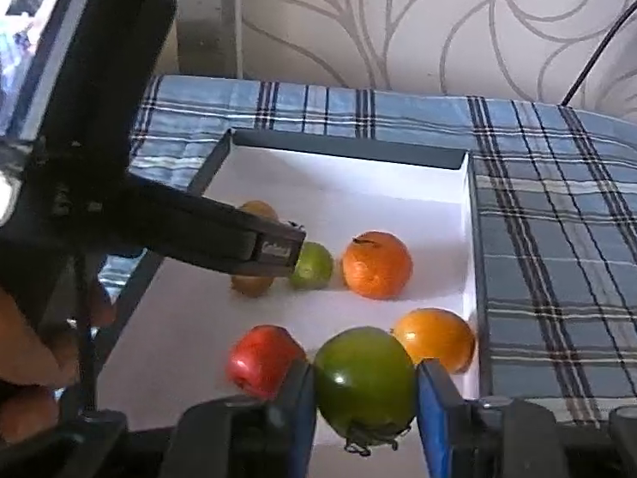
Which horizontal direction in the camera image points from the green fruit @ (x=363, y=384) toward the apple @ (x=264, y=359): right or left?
left

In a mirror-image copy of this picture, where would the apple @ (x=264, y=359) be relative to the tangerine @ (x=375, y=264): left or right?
right

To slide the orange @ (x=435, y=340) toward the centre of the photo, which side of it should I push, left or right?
right

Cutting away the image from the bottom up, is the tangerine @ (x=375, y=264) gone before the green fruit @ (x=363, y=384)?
no

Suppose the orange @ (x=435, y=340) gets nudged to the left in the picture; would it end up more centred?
yes

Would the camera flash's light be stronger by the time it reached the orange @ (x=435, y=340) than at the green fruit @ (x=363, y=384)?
no

